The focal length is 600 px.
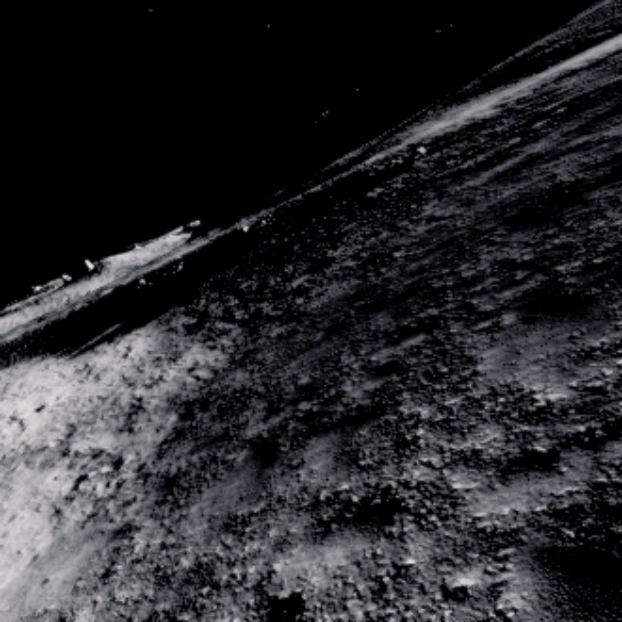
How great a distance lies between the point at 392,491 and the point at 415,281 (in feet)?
21.7

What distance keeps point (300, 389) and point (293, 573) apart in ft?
16.6

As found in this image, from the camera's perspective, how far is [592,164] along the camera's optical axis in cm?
1095

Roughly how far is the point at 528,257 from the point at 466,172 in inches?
441

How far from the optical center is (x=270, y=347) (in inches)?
572

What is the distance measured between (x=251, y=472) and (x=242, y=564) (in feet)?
7.17

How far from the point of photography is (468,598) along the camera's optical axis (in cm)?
369

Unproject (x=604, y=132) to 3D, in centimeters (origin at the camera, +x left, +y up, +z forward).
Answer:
(-638, 391, 1269)

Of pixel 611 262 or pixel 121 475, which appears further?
pixel 121 475

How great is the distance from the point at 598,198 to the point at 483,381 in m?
4.58

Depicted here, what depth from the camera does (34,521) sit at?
11774mm

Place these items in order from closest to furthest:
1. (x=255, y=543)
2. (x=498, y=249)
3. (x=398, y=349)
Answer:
1. (x=255, y=543)
2. (x=398, y=349)
3. (x=498, y=249)

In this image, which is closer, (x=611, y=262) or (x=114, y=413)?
(x=611, y=262)

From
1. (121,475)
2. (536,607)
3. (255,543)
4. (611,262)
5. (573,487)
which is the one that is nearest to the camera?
(536,607)

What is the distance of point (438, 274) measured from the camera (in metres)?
11.0

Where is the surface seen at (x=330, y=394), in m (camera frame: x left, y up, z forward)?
(-0.27, -1.10, 8.91)

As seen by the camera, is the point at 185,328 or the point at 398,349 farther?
the point at 185,328

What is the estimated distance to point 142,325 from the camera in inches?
1193

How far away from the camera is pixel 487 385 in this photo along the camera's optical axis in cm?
607

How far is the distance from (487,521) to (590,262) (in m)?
4.07

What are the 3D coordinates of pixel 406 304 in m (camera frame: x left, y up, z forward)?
(-1.64, 0.19, 10.64)

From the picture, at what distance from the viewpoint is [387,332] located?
9.93 m

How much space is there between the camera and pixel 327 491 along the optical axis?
6.26 metres
